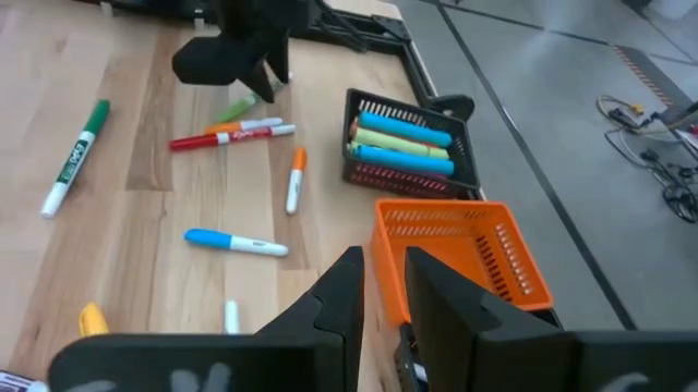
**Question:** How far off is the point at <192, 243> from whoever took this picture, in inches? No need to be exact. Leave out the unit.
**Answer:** 12

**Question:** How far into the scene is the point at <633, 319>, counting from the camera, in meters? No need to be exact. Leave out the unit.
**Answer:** 1.58

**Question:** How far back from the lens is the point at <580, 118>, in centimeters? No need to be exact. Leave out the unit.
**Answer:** 253

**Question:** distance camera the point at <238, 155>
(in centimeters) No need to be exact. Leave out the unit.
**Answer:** 38

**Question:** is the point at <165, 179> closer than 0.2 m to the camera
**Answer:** no

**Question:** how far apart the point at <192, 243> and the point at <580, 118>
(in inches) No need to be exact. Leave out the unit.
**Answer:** 115

